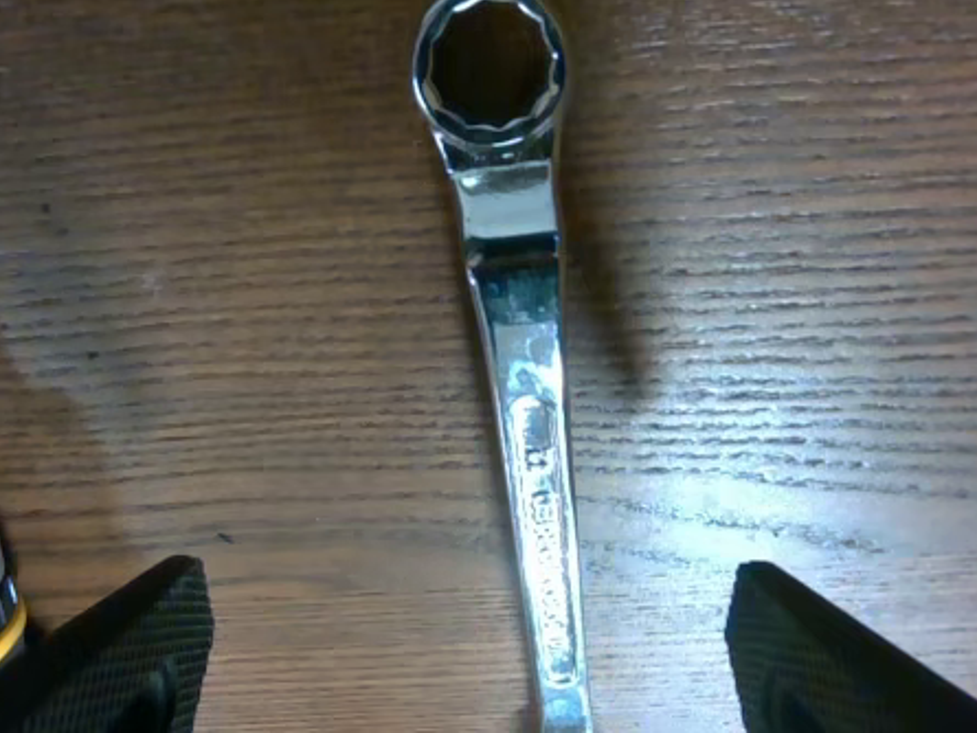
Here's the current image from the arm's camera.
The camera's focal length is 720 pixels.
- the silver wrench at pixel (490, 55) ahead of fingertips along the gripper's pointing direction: 2.2 cm
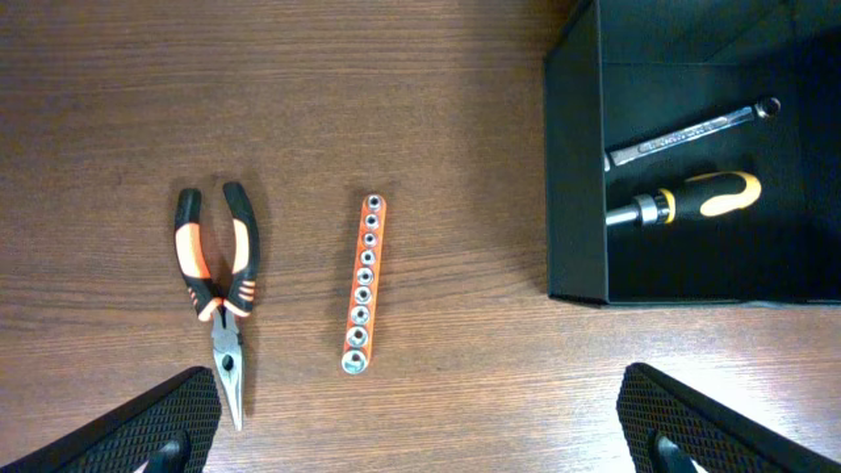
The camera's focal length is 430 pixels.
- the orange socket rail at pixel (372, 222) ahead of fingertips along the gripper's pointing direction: 19.9 cm
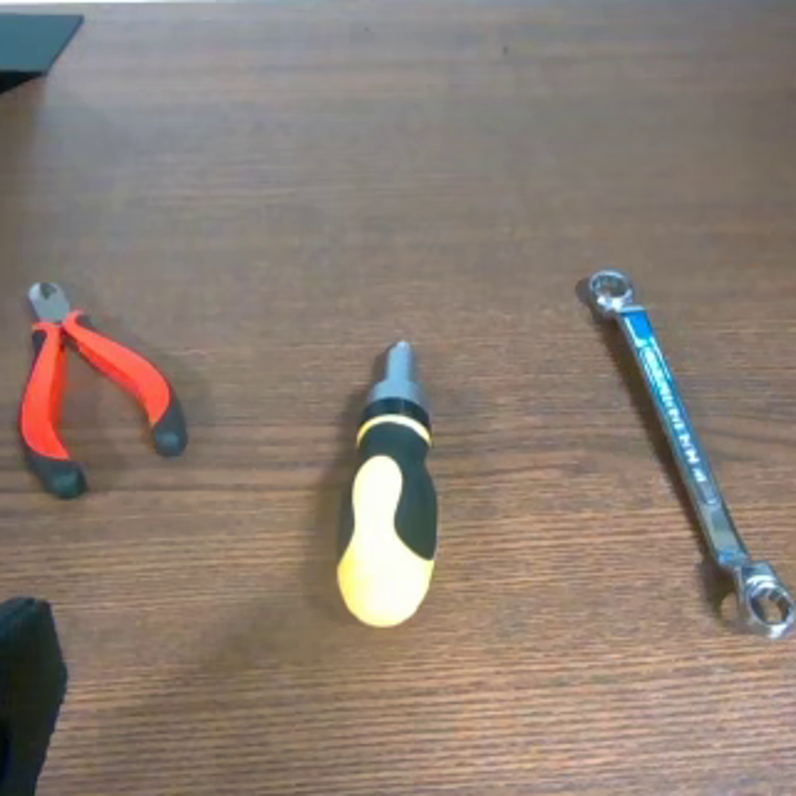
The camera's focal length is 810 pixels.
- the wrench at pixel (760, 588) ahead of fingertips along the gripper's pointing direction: 12.2 cm
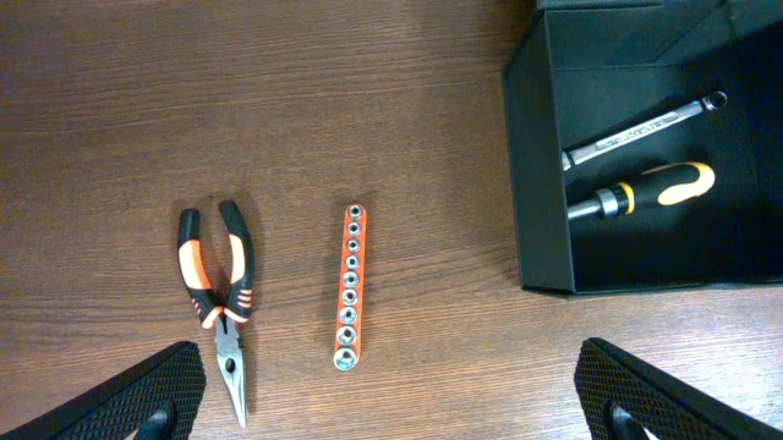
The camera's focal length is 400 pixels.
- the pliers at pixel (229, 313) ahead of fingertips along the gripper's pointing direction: 15.8 cm
